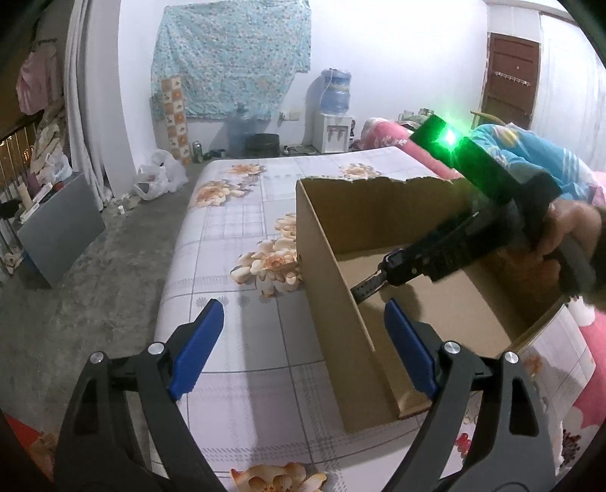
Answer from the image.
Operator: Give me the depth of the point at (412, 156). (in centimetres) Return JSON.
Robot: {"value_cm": 62.3}
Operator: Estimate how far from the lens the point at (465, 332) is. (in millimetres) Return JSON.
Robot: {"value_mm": 209}
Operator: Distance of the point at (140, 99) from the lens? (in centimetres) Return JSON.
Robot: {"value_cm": 117.1}
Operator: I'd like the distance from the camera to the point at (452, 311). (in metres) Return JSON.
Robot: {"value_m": 0.233}
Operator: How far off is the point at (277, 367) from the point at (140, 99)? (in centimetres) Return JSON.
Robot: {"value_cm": 194.5}
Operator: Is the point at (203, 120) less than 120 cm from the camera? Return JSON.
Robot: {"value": false}
